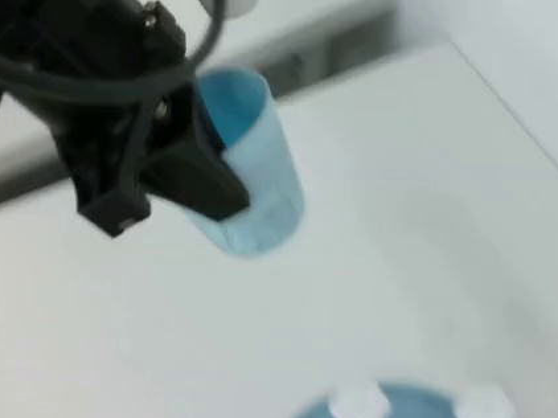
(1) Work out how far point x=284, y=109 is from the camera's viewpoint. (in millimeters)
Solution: 709 mm
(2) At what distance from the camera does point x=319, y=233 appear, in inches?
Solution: 25.3 in
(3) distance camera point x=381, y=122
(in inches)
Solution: 27.8 in
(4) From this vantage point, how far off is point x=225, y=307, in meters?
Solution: 0.604 m
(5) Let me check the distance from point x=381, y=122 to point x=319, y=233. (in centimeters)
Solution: 12.8 cm
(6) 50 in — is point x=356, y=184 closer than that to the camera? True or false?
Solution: true
